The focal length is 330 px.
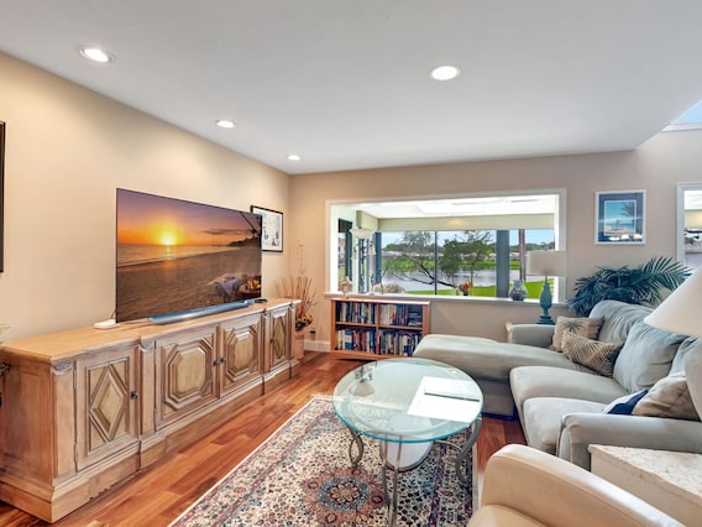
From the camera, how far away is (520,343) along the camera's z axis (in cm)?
307

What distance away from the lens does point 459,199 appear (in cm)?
398

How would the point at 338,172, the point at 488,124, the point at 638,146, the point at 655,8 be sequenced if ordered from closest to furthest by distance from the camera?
1. the point at 655,8
2. the point at 488,124
3. the point at 638,146
4. the point at 338,172

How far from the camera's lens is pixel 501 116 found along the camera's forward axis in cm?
259

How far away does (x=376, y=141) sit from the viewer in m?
3.21

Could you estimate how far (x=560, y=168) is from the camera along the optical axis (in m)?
3.54

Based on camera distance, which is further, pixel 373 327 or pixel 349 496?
pixel 373 327

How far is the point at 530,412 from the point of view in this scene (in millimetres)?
1823

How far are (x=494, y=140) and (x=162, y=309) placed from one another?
3181 millimetres

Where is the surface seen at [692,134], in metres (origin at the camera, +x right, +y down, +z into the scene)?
(3.37, -1.27, 3.12)

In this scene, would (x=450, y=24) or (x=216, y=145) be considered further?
(x=216, y=145)

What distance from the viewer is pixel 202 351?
98.8 inches

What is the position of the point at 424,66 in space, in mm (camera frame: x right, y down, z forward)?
(435, -1156, 1929)

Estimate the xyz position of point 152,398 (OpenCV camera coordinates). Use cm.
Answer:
(-124, 85, 215)

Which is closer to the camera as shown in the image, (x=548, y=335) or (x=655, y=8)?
(x=655, y=8)

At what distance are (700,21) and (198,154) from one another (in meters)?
3.47

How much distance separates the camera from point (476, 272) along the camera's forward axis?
5.83 m

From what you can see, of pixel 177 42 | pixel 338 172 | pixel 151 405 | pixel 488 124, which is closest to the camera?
pixel 177 42

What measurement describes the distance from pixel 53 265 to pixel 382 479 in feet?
7.62

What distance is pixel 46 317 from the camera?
208cm

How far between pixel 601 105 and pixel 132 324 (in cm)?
369

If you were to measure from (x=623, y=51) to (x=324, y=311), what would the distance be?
3776 mm

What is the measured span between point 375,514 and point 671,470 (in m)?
1.25
